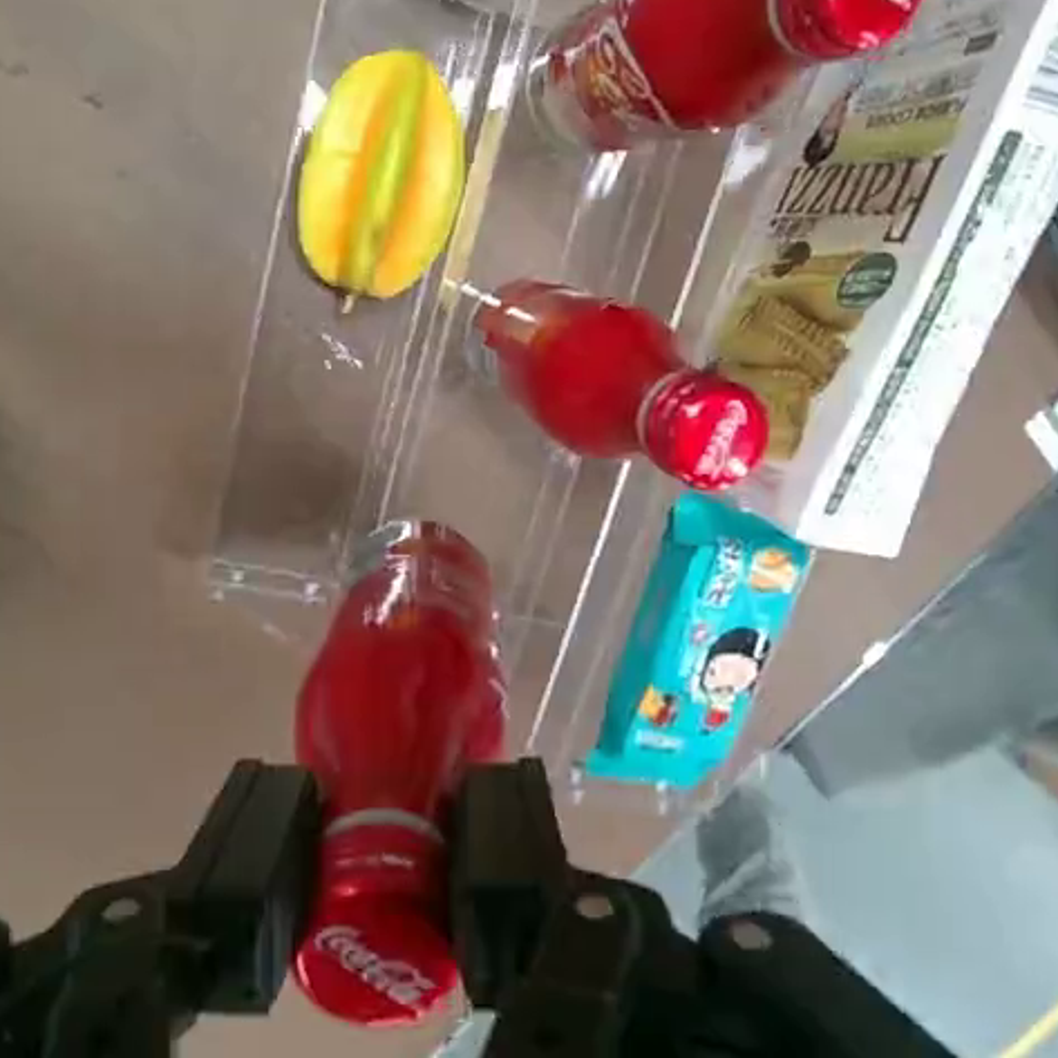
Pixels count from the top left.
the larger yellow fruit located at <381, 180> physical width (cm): 7.0
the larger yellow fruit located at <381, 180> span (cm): 9.9
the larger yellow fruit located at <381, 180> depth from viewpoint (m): 0.361
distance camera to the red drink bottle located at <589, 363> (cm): 25.9
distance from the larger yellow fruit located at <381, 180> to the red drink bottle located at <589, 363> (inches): 6.2
